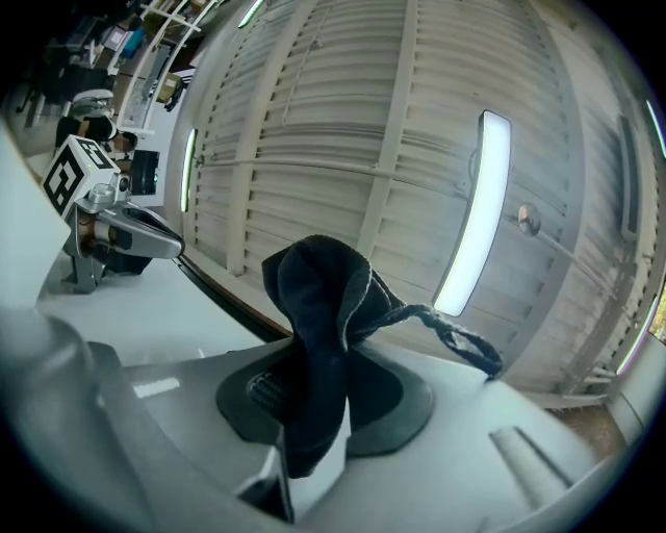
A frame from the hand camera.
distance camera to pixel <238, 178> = 1377 mm.
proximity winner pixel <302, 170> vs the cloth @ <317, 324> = The cloth @ <317, 324>.
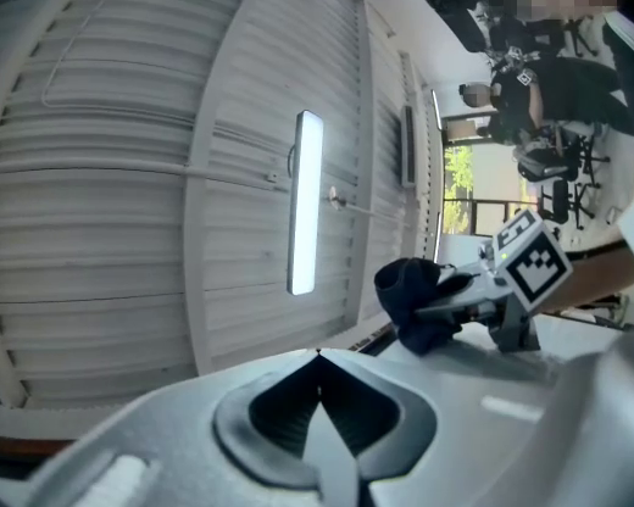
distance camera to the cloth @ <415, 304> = 205 mm.
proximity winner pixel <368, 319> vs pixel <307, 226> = Pixel <307, 226>.
